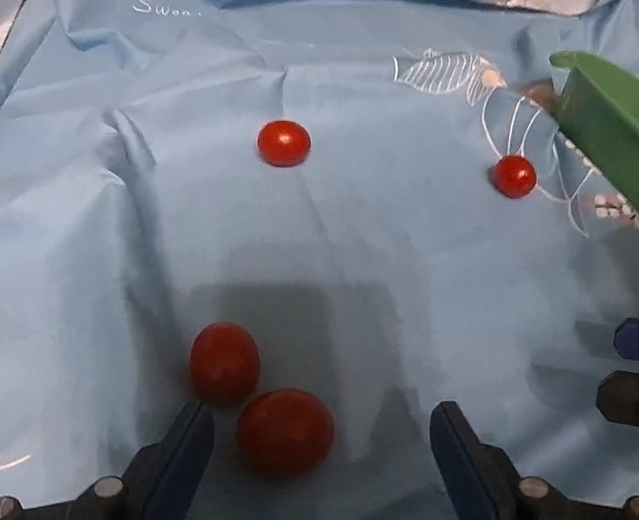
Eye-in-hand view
**From where this photo was taken, how far away is the blue floral cloth at x=366, y=271?
[a] 182 millimetres
[b] 382 millimetres
[c] 799 millimetres**
[a] 182 millimetres

**From the camera, how far is the spot at x=92, y=64?
[a] 63 millimetres
[b] 289 millimetres
[c] 29 millimetres
[d] 135 millimetres**
[b] 289 millimetres

**Is the spot at x=175, y=248 at less than 90 millimetres from the camera?
[a] Yes
[b] No**
[b] No

**The spot at x=282, y=273 closer than the spot at x=56, y=467?
[a] No
[b] Yes**
[a] No

**How much farther off is the spot at x=116, y=58 than the spot at x=374, y=349?
[a] 131 millimetres
[b] 249 millimetres**
[a] 131 millimetres

**I'm wondering how far the spot at x=56, y=467 is from the spot at x=92, y=64.
[a] 331 millimetres
[b] 166 millimetres
[c] 83 millimetres**
[a] 331 millimetres

**I want to know how far the spot at x=571, y=351 is from the camera.
[a] 163 millimetres
[b] 323 millimetres**
[a] 163 millimetres

**Estimate how far the blue floral cloth at x=366, y=271 lies from the spot at x=282, y=273 in the physical scene.
[a] 38 millimetres
[b] 71 millimetres**
[a] 38 millimetres

